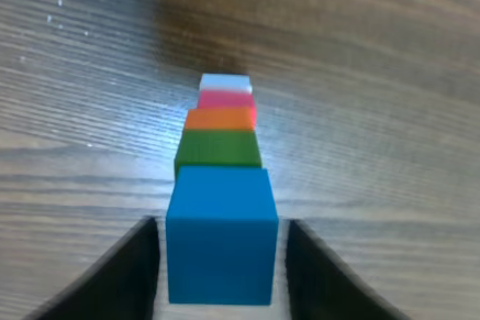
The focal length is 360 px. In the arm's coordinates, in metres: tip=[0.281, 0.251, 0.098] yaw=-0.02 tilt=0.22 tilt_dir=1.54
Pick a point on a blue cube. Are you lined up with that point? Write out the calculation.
Blue cube: pixel (221, 221)
Where the gripper would land: (222, 236)
Gap right in the image: about 0.000 m
Gap up in the image: about 0.013 m
Image right, in the arm's axes = (cos(yaw), sin(yaw)) = (cos(-0.02), sin(-0.02)) = (1.000, -0.020)
Image up, in the arm's axes = (-sin(yaw), cos(yaw)) = (0.020, 1.000)
Move = gap right * image right + gap up * image up = 0.000 * (1.000, -0.020) + 0.013 * (0.020, 1.000) = (0.000, 0.013) m
Goal = tip + move = (0.281, 0.251) + (0.000, 0.013) = (0.281, 0.264) m
Distance to move = sqrt(0.000^2 + 0.013^2) = 0.013 m
Lined up (within 0.02 m)? 0.013 < 0.02, so yes
